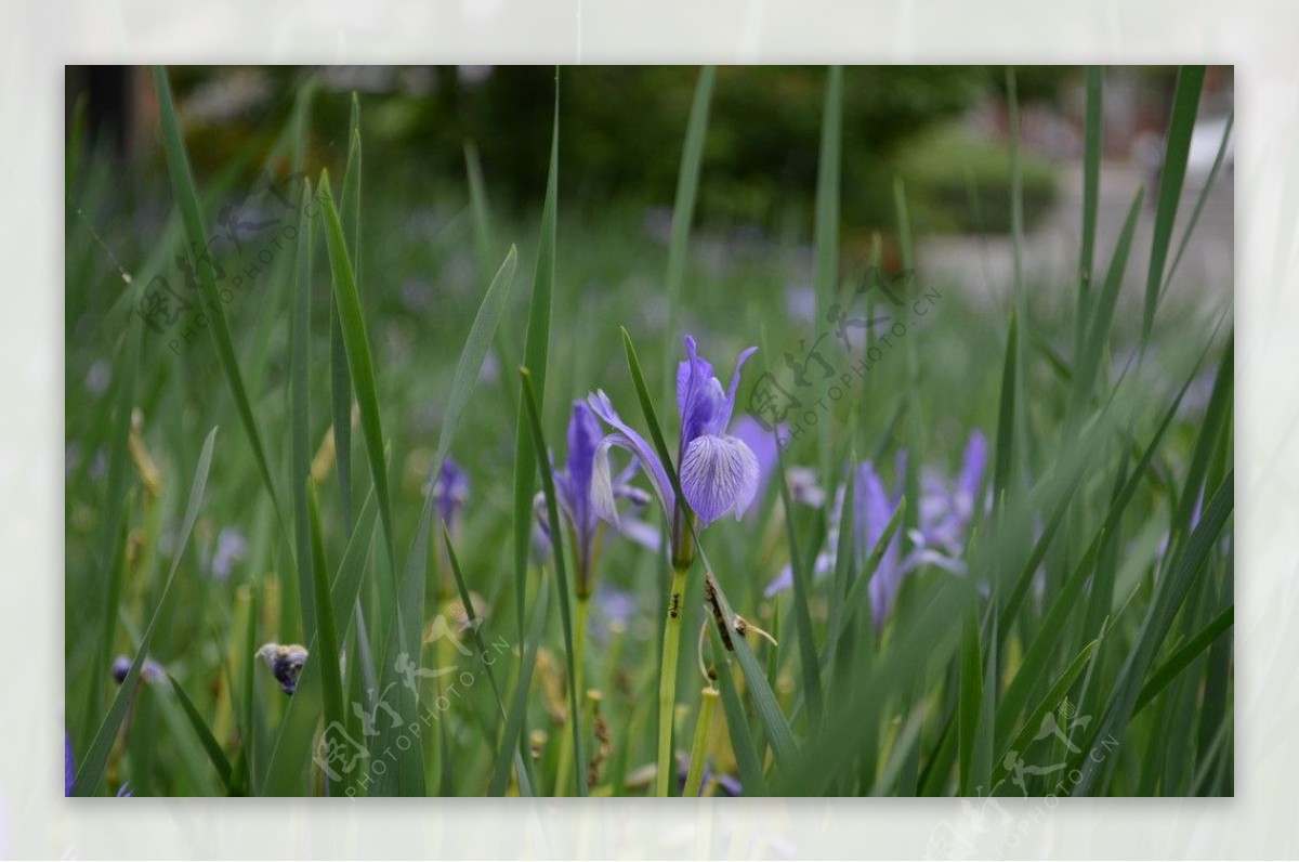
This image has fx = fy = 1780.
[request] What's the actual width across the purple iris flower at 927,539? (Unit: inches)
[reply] 2.8 in
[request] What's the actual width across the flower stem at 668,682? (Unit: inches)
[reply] 0.2 in
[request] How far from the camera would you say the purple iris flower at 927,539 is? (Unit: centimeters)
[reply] 88.3 cm
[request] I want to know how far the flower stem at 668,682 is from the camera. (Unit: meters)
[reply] 0.672 m
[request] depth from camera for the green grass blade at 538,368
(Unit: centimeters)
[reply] 70.5 cm
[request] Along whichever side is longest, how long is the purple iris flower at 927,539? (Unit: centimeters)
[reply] 12.4 cm
